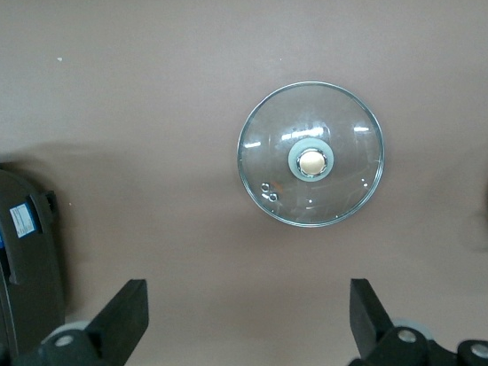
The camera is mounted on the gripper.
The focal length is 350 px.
Shift the hand to face the lid at pixel (310, 144): how much over and up or down? Report lengths in mm. Just the number. Count right and down as positive. -> +72, -48
How much does the wrist need to advance for the fingertips to be even with the lid at pixel (310, 144)? Report lengths in mm. Just the number. -> 387
